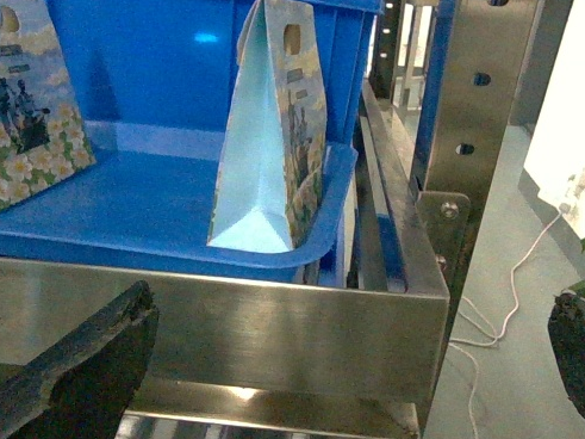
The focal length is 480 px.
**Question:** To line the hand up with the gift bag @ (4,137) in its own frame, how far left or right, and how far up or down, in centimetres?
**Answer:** Left by 23.6cm, down by 7.0cm.

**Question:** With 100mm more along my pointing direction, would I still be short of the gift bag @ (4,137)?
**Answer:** Yes.

